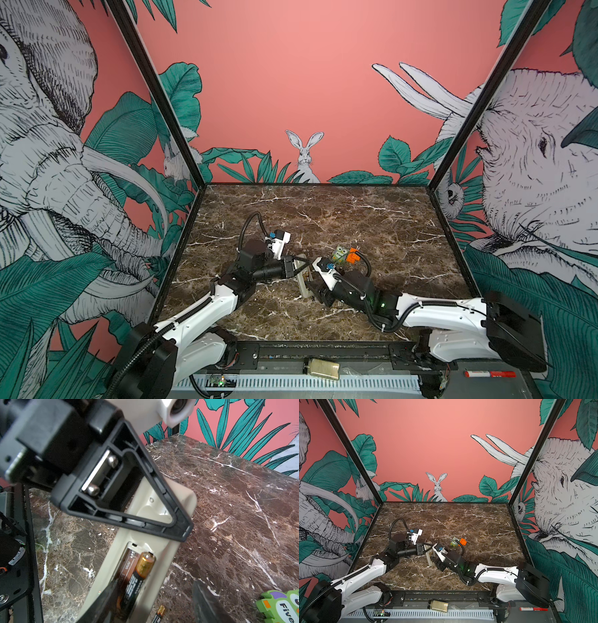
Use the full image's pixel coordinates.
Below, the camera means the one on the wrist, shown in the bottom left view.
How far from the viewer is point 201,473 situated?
43.6 centimetres

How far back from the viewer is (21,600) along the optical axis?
0.747ft

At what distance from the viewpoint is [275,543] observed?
0.255m

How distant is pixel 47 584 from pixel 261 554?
1.392ft

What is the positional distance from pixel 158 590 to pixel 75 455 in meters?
0.101

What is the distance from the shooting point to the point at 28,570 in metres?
0.253

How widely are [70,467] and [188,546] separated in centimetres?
25.0

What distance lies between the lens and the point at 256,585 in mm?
210

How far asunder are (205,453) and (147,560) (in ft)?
1.847

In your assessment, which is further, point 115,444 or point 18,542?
point 18,542

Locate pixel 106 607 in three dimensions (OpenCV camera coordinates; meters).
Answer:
(-0.024, 0.050, 0.069)

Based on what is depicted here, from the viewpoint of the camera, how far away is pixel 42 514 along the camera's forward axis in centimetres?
36.5

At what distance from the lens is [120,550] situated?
9.5 cm

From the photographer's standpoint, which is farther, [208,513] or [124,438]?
[208,513]

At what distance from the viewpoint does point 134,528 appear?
8.5 cm

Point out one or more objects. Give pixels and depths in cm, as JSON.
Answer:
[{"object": "remote", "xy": [103, 569], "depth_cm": 9.7}]

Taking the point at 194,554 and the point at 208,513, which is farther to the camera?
the point at 208,513

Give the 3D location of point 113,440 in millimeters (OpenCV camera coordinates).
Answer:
(-21, -40, 78)
